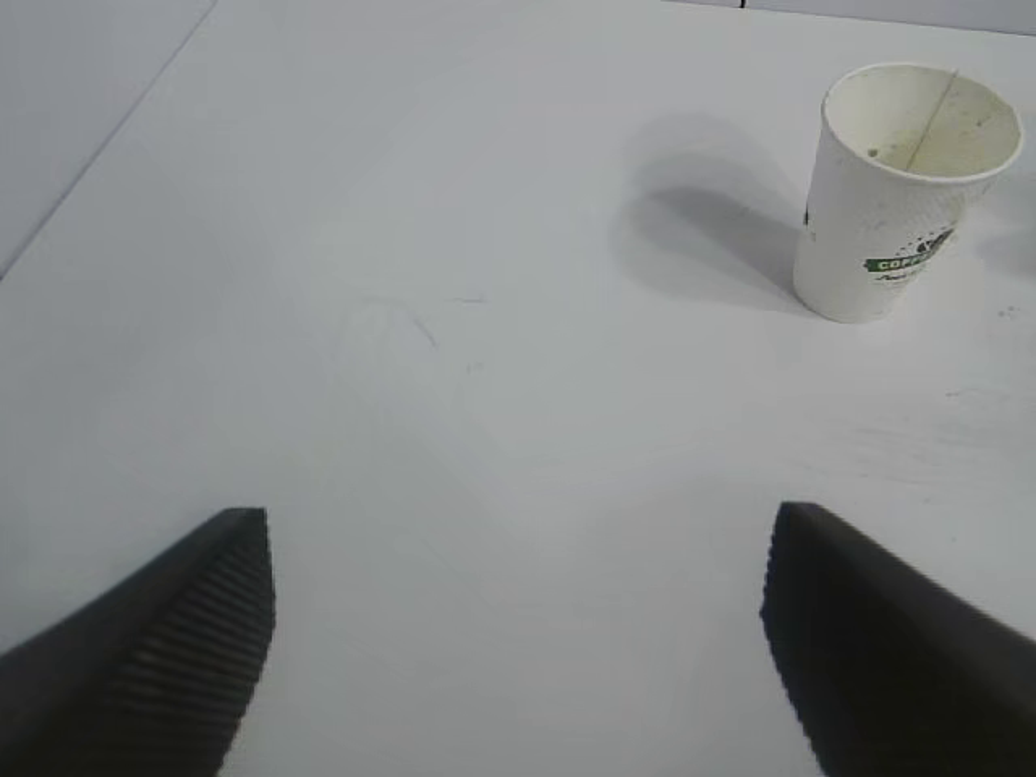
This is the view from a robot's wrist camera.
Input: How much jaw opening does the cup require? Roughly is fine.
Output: About 8 centimeters
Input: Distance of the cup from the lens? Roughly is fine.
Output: About 44 centimeters
